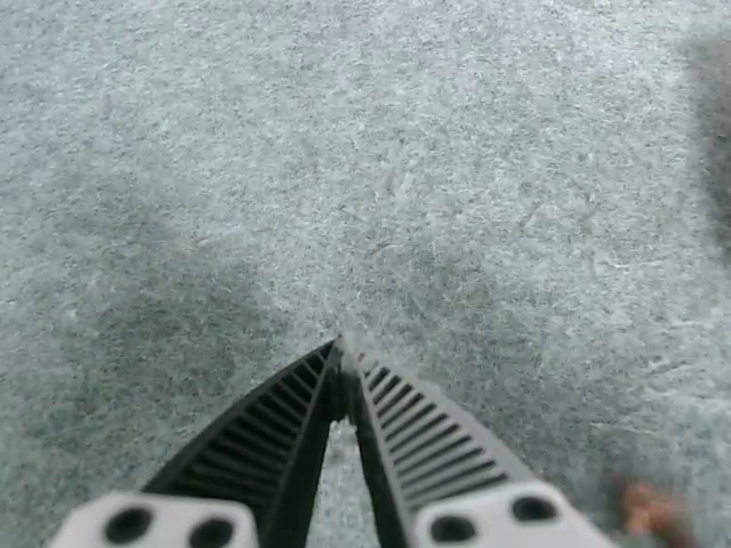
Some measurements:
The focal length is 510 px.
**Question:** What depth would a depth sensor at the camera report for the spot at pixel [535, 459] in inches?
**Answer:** 7.6

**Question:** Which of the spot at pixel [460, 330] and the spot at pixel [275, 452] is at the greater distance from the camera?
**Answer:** spot at pixel [460, 330]

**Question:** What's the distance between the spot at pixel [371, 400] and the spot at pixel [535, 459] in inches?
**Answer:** 4.5

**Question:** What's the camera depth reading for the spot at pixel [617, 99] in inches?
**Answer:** 10.6

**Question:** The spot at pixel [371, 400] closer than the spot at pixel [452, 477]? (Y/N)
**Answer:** N

